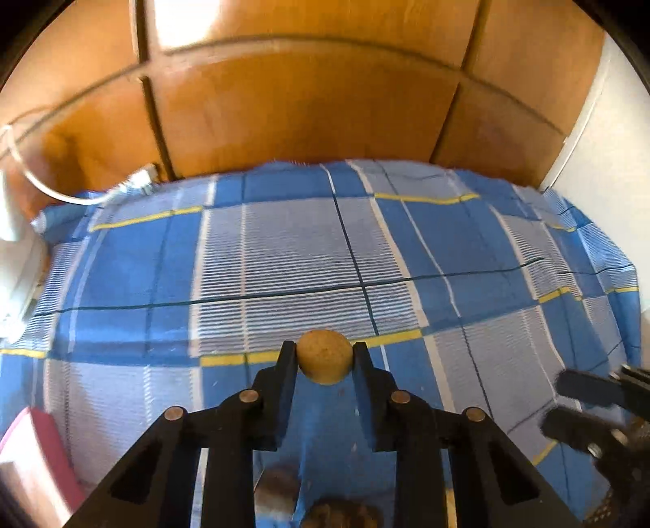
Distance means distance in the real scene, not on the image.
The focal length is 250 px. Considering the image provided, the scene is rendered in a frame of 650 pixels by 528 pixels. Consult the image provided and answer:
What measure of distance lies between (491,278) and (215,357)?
26.6 centimetres

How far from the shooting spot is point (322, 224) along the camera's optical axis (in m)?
0.23

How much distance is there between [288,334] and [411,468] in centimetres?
13.6

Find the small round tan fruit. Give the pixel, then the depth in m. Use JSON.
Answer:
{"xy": [324, 356], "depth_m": 0.101}

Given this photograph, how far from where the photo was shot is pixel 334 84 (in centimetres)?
21.9

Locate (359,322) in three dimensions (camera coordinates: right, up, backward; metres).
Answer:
(0.027, -0.029, -0.182)

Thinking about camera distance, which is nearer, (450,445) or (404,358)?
(450,445)

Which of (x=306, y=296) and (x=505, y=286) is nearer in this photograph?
(x=306, y=296)

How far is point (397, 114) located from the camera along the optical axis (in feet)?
0.86

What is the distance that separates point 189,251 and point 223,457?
0.19 meters

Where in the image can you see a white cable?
(61, 195)

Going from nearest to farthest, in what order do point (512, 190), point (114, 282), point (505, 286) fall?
1. point (114, 282)
2. point (505, 286)
3. point (512, 190)

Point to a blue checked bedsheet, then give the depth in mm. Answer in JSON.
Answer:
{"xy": [325, 252], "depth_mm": 213}

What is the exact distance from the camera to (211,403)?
139 millimetres

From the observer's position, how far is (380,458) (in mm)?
131

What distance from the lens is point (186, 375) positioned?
145mm

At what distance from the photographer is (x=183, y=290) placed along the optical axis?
0.18 m

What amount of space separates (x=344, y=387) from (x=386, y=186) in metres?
0.23

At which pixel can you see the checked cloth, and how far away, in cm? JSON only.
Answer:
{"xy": [284, 260], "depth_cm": 20.5}

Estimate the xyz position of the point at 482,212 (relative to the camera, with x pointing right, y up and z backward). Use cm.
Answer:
(20.5, 9.1, -26.4)

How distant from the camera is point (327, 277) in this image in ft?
0.66
